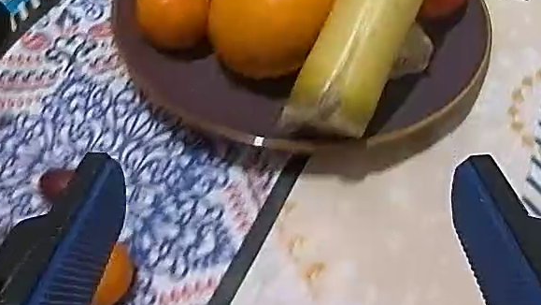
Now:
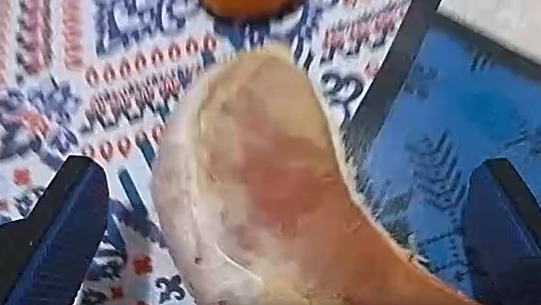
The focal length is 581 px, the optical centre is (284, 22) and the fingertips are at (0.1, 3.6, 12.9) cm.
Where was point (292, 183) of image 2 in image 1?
out of view
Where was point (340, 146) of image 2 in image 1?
out of view
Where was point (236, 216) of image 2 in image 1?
out of view
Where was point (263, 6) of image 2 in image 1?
[102, 302]
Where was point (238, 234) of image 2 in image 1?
out of view
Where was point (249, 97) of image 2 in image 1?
out of view
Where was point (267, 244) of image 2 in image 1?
out of view
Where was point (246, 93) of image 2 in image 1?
out of view
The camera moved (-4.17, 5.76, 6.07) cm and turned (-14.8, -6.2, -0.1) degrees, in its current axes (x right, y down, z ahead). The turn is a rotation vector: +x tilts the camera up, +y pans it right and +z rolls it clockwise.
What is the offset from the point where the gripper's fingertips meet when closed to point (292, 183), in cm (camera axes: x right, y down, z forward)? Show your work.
In image 1: out of view, so can't triangulate
Depth ≈ 12.3 cm
Right of the camera = (x - centre x) × depth / focal length = (292 - 284) × 12.3 / 581 = 0.2 cm
Down from the camera = (y - centre y) × depth / focal length = (183 - 22) × 12.3 / 581 = 3.4 cm
From the fingertips = (right, down, depth) - fingertips = (0.2, 3.4, 12.3) - (0.1, 3.6, 12.9) = (0.1, -0.2, -0.6) cm
Is that point where the fingertips would close? yes
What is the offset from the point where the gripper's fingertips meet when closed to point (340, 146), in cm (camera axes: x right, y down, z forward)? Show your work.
In image 1: out of view, so can't triangulate
Depth ≈ 13.8 cm
Right of the camera = (x - centre x) × depth / focal length = (340 - 284) × 13.8 / 581 = 1.3 cm
Down from the camera = (y - centre y) × depth / focal length = (146 - 22) × 13.8 / 581 = 2.9 cm
From the fingertips = (right, down, depth) - fingertips = (1.3, 2.9, 13.8) - (0.1, 3.6, 12.9) = (1.2, -0.7, 0.9) cm
Is that point where the fingertips would close? maybe
